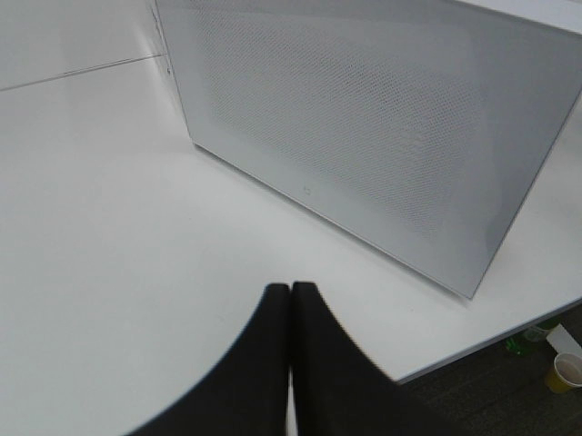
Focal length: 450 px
[request] Guess how far the surface at x=36, y=37 is from the lens.
[reply] 70.6 cm
[request] What distance is the surface at x=55, y=402 from the camera at?
[reply] 34.9 cm
[request] What's the length of the vector from the paper cup at x=565, y=371 to the surface at x=479, y=83?
[reply] 112.2 cm
[request] Say whether the paper cup at x=565, y=371 is located less than 80 cm from the camera that shot this.
[reply] No
[request] I want the depth gap: how far behind the surface at x=359, y=25 is the surface at x=564, y=345?
[reply] 84.8 cm
[request] Range to the surface at x=479, y=83?
[reply] 25.6 cm
